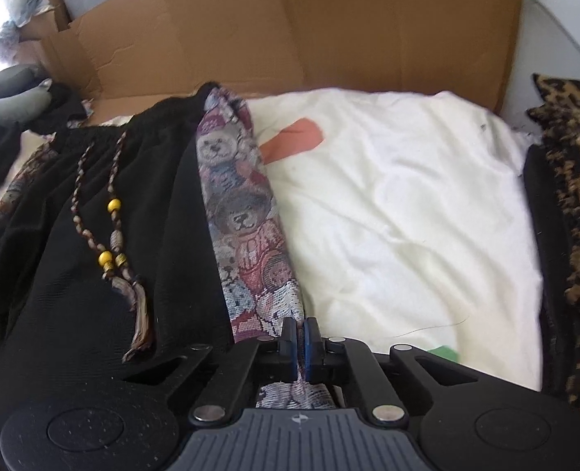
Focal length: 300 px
Query: How far off is point (271, 14) from whoever took this picture?
Result: 29 centimetres
Query: what is distance of point (227, 337) to the camera
Result: 17 centimetres
Query: How far from the camera would you say point (253, 64) is?
Result: 37 centimetres
Query: Measure the straight-line distance from point (506, 69) to point (253, 64).
Result: 32 centimetres
Query: depth from camera for point (369, 400)
Result: 6 centimetres
